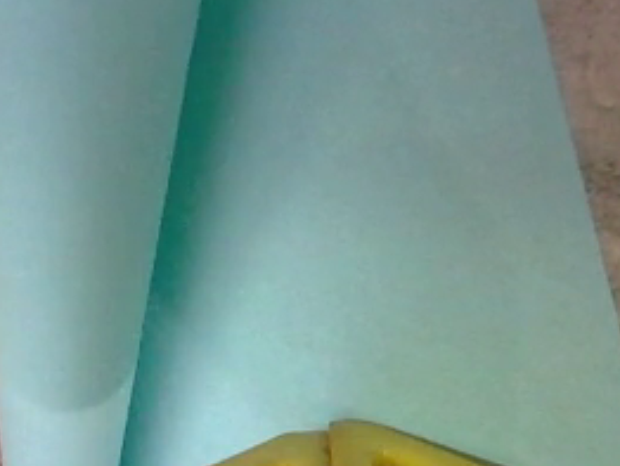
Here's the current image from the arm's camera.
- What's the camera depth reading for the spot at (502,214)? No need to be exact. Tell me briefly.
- About 3 inches.
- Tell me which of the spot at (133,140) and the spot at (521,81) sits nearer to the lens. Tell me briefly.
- The spot at (521,81), it seems.
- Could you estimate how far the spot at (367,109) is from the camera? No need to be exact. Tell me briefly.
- Looks like 3 inches.
